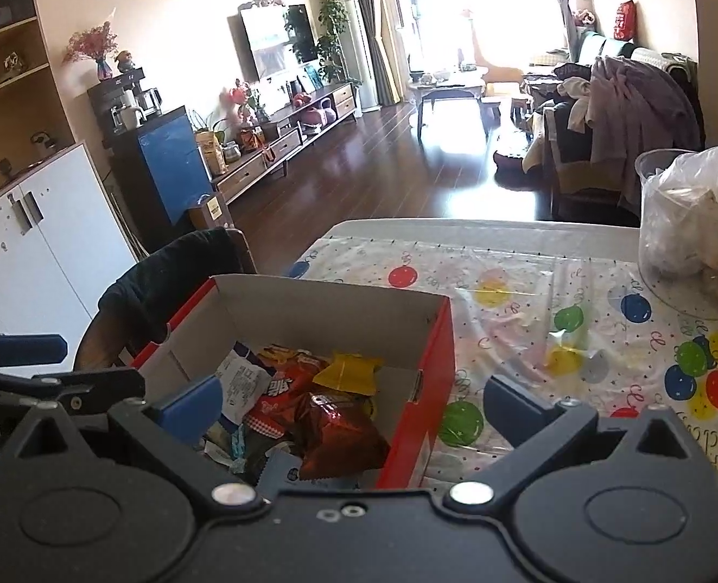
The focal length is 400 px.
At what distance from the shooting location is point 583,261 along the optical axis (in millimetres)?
503

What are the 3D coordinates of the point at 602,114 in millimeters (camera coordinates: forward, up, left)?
(1421, 771, -1074)

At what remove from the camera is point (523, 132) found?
110.29 inches

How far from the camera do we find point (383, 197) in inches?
101.75

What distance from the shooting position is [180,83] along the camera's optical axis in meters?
2.36

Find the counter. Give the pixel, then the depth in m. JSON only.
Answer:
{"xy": [608, 326], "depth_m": 0.403}

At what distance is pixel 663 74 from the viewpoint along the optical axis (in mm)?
1258

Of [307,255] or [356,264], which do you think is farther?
[307,255]

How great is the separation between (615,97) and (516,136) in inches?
54.75

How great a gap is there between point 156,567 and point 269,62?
3888mm

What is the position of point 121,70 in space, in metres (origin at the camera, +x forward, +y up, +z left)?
(1.834, 1.305, 1.408)

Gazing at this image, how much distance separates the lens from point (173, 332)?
397 mm

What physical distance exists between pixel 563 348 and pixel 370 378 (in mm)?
215

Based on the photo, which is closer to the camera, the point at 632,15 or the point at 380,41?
the point at 632,15

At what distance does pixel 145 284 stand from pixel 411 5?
4686mm

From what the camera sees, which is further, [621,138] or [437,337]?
[621,138]

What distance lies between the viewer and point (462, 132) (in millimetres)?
3420

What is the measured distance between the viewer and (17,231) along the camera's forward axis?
127.3cm

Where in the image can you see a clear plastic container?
(705, 235)
